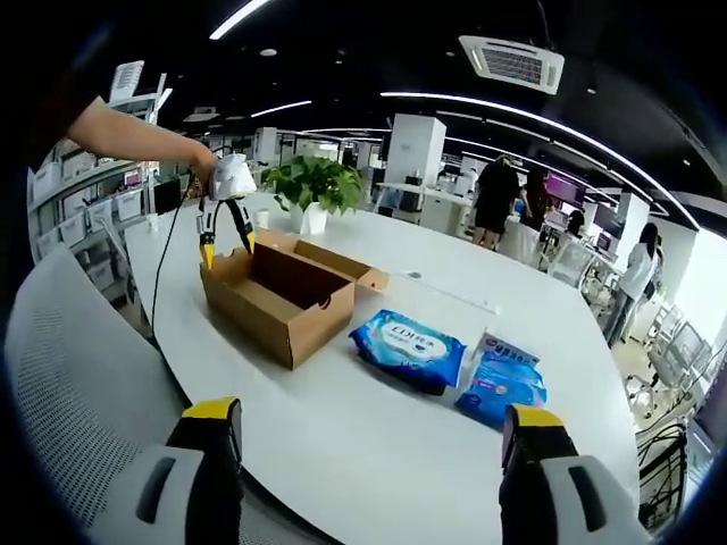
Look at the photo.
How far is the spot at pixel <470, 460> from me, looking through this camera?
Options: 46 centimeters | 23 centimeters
23 centimeters
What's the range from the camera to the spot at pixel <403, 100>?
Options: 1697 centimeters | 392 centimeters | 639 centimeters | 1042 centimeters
392 centimeters
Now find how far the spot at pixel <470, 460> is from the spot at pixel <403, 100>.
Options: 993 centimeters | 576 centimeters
576 centimeters
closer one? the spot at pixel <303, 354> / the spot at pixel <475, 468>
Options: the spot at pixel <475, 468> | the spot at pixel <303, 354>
the spot at pixel <475, 468>
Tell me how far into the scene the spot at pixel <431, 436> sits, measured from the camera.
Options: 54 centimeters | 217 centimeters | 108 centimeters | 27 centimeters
27 centimeters
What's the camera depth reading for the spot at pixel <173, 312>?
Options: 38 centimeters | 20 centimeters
38 centimeters
